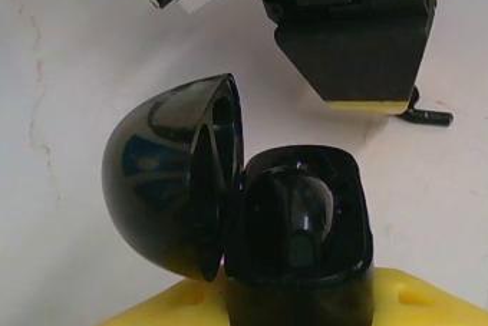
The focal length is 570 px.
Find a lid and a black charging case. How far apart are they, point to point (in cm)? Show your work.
Lid: pixel (174, 174), depth ≈ 7.6 cm
Black charging case: pixel (299, 297), depth ≈ 7.1 cm
Offset in the image plane ≈ 2.2 cm
Depth offset = 7.6 - 7.1 = 0.5 cm
Straight-line distance = √(offset in the image plane² + depth offset²) = √(2.2² + 0.5²) = 2.3 cm
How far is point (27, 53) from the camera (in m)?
0.315
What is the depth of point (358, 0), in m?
0.199
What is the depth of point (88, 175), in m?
0.254
